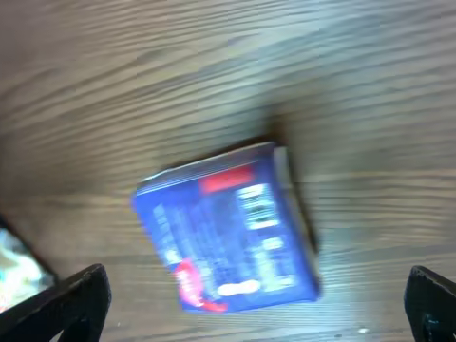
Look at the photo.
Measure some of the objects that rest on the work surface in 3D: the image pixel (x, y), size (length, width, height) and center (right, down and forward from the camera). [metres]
colorful printed package: [230, 229]; [0.132, 0.120, 0.051]; [0.005, 0.051, 0.266] m

